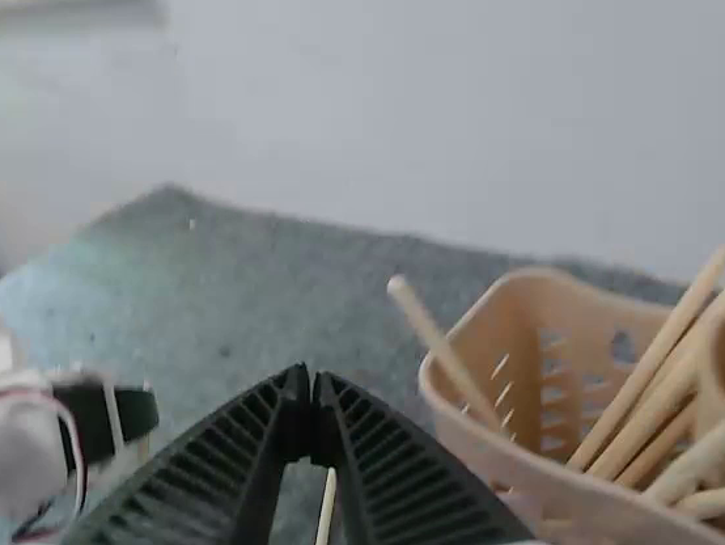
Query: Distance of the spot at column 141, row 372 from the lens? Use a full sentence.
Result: The spot at column 141, row 372 appears at a camera distance of 48.8 centimetres.
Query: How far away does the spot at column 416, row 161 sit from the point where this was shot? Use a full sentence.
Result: The scene depth at the spot at column 416, row 161 is 53.0 centimetres.
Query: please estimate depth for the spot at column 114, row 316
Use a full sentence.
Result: The distance between the lens and the spot at column 114, row 316 is 55.3 centimetres.
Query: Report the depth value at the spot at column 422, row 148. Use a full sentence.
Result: Seen from the camera, the spot at column 422, row 148 lies at a depth of 51.8 centimetres.
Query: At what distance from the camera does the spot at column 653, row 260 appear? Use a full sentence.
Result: The depth of the spot at column 653, row 260 is 47.1 centimetres.
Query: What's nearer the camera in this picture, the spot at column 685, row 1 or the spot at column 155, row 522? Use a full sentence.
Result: Comparing how far the spot at column 685, row 1 and the spot at column 155, row 522 are from the camera, the nearer is the spot at column 155, row 522.
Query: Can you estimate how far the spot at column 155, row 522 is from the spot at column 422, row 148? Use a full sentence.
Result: The distance of the spot at column 422, row 148 from the spot at column 155, row 522 is about 46.6 centimetres.
